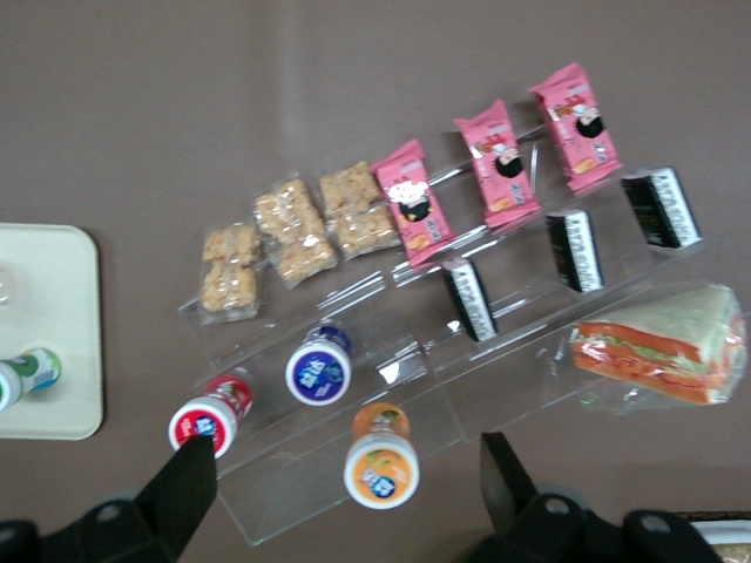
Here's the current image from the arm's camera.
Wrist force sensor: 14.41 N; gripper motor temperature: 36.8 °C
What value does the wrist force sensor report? The wrist force sensor reports 14.41 N.
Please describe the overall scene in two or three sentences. Several packaged food items and small white-capped bottles are arranged on and around clear plastic trays on a grey-brown surface. A pale tray holding another small bottle is partly visible at the left edge. Two black gripper fingers extend into the view from the bottom.
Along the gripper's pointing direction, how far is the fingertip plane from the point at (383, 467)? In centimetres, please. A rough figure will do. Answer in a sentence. The forward distance from the fingertips along the approach axis to the point at (383, 467) is 17 cm.
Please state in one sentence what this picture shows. The picture shows a robot gripper's view of assorted packaged snacks and small bottles laid out on clear plastic trays.
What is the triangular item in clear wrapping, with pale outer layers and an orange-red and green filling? It is a wrapped sandwich.
